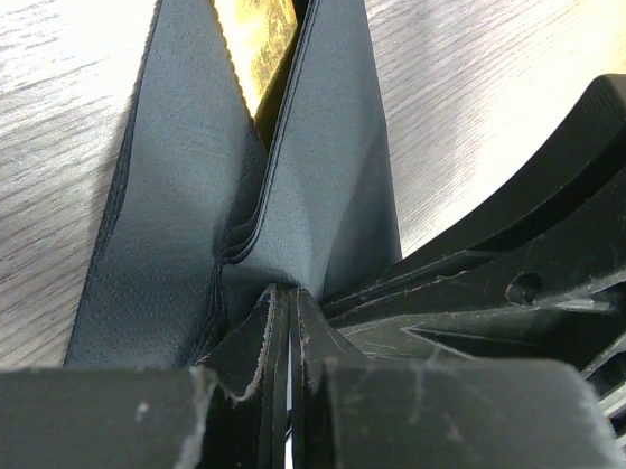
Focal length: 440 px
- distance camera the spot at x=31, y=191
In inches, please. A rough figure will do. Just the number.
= 3
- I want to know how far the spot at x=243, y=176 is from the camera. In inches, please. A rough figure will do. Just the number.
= 5
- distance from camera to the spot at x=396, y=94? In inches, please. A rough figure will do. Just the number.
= 6
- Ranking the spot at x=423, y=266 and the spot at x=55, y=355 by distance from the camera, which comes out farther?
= spot at x=423, y=266
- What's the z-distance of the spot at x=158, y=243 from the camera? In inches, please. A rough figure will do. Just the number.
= 4
